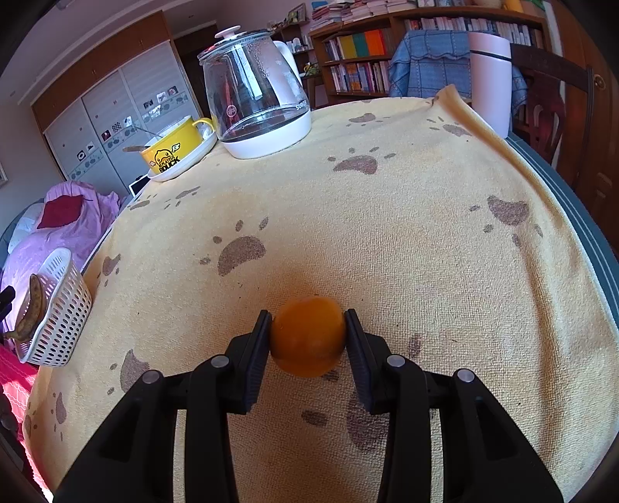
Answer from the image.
how wide would u say the orange is
A rough figure will do. Write numbers in words.
Answer:
thirty-three millimetres
please estimate depth for the orange
A rough figure will do. Write numbers in words.
Answer:
ninety-six millimetres
